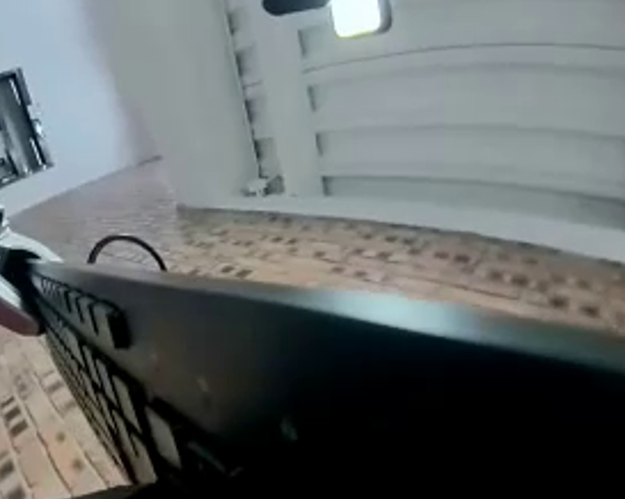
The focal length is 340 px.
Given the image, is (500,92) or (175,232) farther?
(175,232)

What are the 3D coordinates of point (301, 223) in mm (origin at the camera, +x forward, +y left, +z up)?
(1413, 46, 108)

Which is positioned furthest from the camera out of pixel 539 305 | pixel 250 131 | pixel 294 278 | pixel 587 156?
pixel 250 131

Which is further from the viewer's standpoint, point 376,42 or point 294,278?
point 376,42

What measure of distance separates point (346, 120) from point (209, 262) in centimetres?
103.6

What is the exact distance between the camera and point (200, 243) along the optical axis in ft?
4.549

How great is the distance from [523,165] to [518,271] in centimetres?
71.3

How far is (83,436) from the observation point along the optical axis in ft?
1.726

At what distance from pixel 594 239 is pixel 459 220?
1.513 ft

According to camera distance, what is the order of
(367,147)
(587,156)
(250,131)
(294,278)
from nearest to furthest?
(294,278) → (587,156) → (367,147) → (250,131)

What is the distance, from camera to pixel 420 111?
151.5 centimetres

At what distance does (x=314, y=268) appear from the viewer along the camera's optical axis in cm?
102.4

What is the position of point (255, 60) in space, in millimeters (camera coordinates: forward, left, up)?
(1895, 313, 1083)

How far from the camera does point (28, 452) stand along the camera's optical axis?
49.2 cm

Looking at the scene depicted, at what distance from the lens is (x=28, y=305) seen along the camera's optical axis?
0.248m

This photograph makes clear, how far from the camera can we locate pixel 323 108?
1.793 meters

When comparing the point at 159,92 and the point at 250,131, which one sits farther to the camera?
the point at 250,131

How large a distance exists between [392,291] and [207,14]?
1.906 metres

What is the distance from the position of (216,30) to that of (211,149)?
70.4cm

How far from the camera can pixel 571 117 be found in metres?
1.157

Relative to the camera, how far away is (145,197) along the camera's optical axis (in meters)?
2.595

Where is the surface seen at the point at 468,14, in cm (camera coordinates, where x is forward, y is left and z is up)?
(122.6, -60.6, 94.5)

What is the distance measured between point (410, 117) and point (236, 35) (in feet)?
3.718
